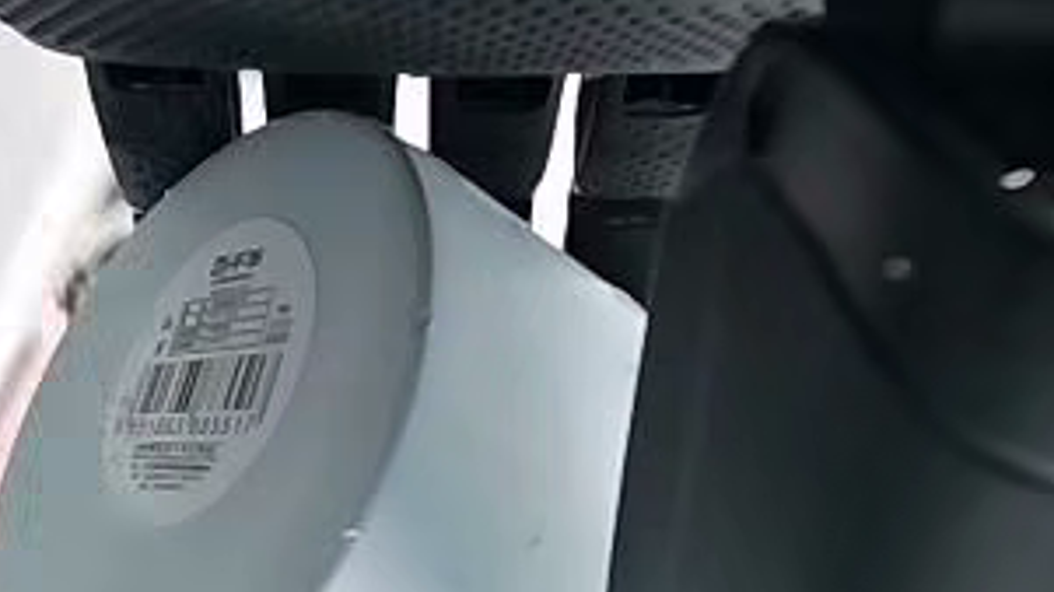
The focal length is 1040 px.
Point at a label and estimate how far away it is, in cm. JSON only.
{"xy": [204, 387], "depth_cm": 10.0}
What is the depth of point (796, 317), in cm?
5.1
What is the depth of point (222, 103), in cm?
12.3
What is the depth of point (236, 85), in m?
0.124
